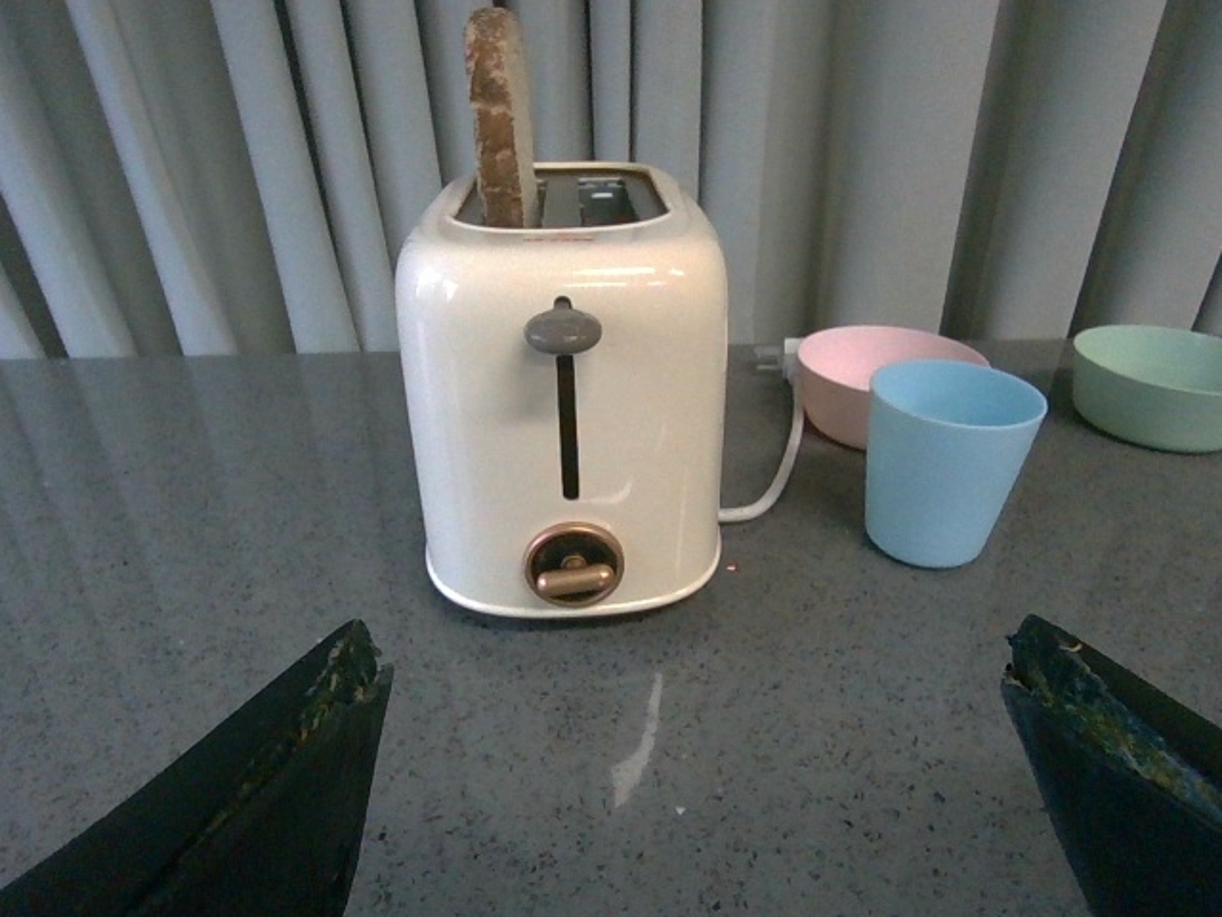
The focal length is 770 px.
Seen from the camera, does reaching the blue cup from its left put the hand between the cream toaster and the blue cup?
yes

If you walked around to the far side and faced the camera, would the blue cup be on your right or left relative to the cream toaster?
left

If the photo were flipped vertically, which side would the pink bowl at pixel x=837, y=358 be on, right or left?
right

